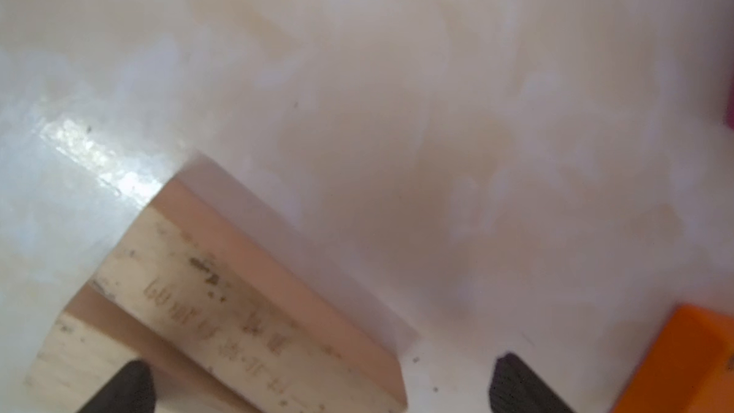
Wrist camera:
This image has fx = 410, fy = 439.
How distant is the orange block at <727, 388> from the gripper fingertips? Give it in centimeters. 9.3cm
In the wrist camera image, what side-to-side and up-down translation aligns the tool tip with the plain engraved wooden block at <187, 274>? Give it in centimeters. left: 2.8cm, then up: 2.5cm
